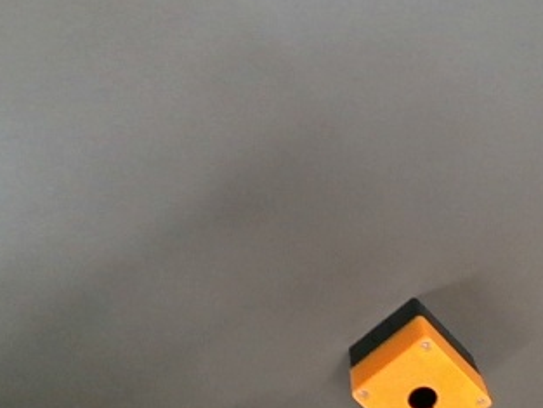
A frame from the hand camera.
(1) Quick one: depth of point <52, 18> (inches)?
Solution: Estimated at 18.5 inches.
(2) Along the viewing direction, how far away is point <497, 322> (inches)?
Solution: Depth: 20.5 inches.
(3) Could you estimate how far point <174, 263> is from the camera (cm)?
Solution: About 52.2 centimeters from the camera.
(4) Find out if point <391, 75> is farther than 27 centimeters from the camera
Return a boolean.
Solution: true
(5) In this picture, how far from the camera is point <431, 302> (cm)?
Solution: About 51.9 centimeters from the camera.
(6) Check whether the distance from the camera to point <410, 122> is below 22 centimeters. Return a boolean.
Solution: false
